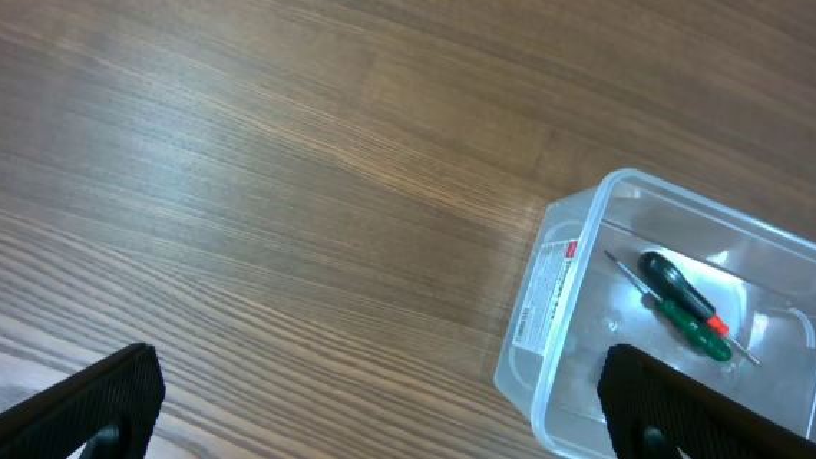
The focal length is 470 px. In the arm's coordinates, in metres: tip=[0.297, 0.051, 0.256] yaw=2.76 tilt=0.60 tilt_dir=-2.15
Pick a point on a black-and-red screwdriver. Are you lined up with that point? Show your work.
Black-and-red screwdriver: pixel (673, 287)
Going straight down, the gripper lands at: (336, 291)
Gap right in the picture: about 0.277 m
Gap up in the picture: about 0.003 m
Picture right, in the arm's axes = (cos(yaw), sin(yaw)) = (cos(2.76), sin(2.76)) = (-0.928, 0.372)
Picture up, in the arm's axes = (-sin(yaw), cos(yaw)) = (-0.372, -0.928)
Move = gap right * picture right + gap up * picture up = 0.277 * (-0.928, 0.372) + 0.003 * (-0.372, -0.928) = (-0.258, 0.100) m
Goal = tip + move = (0.297, 0.051) + (-0.258, 0.100) = (0.039, 0.151) m
Length of the move = sqrt((-0.258)^2 + 0.100^2) = 0.277 m
Lined up (within 0.02 m)? 0.277 >= 0.02, so no
